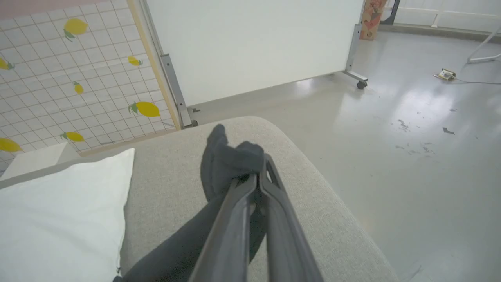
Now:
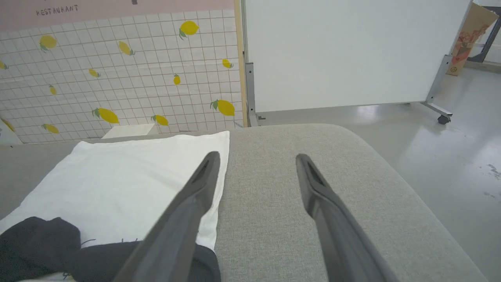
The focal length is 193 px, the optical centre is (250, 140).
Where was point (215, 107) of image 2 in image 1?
[135, 110]
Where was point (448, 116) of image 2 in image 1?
[365, 81]
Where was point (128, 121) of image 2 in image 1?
[33, 145]
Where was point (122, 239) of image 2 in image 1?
out of view
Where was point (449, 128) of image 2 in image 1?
[366, 92]
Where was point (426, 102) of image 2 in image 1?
[346, 71]
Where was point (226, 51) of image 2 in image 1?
[129, 47]
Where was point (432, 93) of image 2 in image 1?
[350, 61]
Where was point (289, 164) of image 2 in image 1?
[197, 176]
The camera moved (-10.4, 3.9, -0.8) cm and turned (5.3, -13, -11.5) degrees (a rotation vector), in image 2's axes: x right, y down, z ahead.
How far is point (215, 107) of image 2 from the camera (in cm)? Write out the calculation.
Match in image 1: (135, 110)
Lens distortion: small
With the camera's turn undone = (135, 110) rotated by (-5.3, 13, 11.5) degrees = (194, 114)
Parallax in x = 194 - 215 = -21 px
Pixels from centre = 194 - 250 = -56 px
Depth = (focal length * move right - pixels from centre * move ahead) / parallax = (193 * (-10.4) - (-56) * (-0.8)) / (-21) = (-2007.2 - 44.8) / (-21) = -2052 / (-21) = 97.7 cm
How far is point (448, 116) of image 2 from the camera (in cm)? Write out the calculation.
Match in image 1: (365, 81)
Lens distortion: too large to triangulate
Depth by eye: about 106.7 cm
